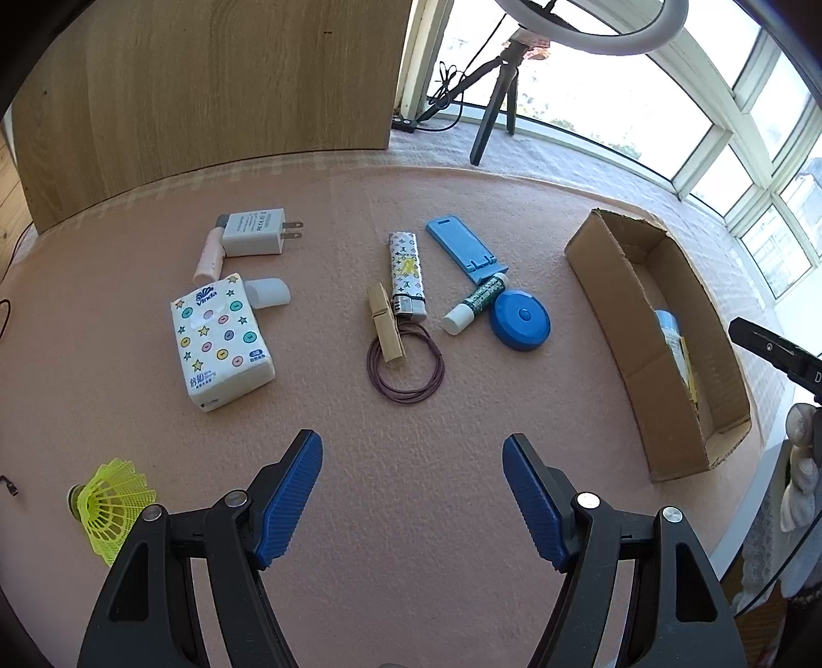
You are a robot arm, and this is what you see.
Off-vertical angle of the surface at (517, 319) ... 89 degrees
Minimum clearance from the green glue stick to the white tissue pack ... 11.5 cm
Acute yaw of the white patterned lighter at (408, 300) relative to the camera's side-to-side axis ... 85 degrees
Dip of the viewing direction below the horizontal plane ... 58 degrees
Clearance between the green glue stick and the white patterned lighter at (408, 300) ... 1.4 cm
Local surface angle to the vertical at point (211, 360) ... 88 degrees
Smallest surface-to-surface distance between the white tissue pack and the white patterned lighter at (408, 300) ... 8.7 cm
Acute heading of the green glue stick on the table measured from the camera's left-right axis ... 47 degrees
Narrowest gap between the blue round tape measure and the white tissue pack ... 15.0 cm
